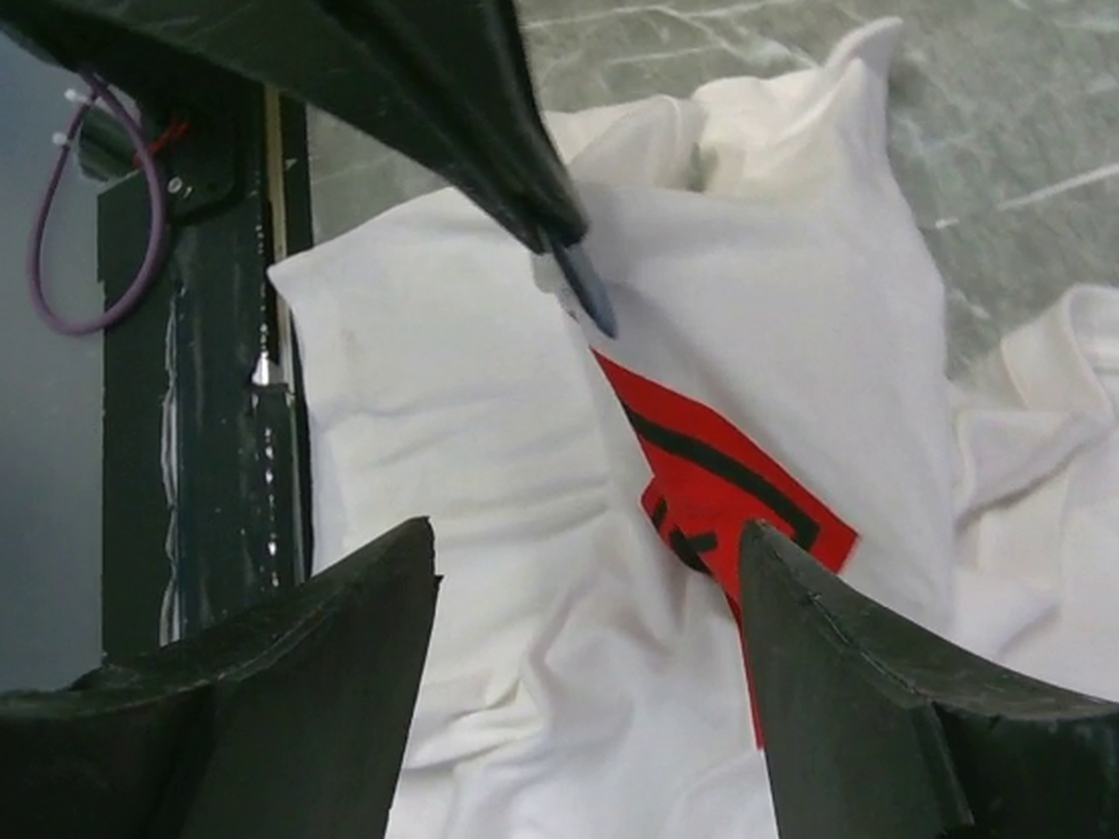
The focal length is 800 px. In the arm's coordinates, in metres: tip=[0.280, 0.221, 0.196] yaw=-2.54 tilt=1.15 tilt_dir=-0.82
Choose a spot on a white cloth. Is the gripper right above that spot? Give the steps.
White cloth: at (585, 777)
Where the gripper would land: (753, 597)
Error right in the picture ≈ -0.069 m
Error up in the picture ≈ -0.071 m
Picture right, in the arm's axes = (cos(yaw), sin(yaw)) = (cos(-2.54), sin(-2.54)) = (-0.824, -0.566)
Picture up, in the arm's axes = (-sin(yaw), cos(yaw)) = (0.566, -0.824)
Move = error right * picture right + error up * picture up = -0.069 * (-0.824, -0.566) + (-0.071) * (0.566, -0.824) = (0.017, 0.098) m
Goal = tip + move = (0.280, 0.221) + (0.017, 0.098) = (0.297, 0.319) m
Length of the move = sqrt(0.017^2 + 0.098^2) = 0.099 m
Lined up (within 0.02 m)? 0.099 >= 0.02, so no
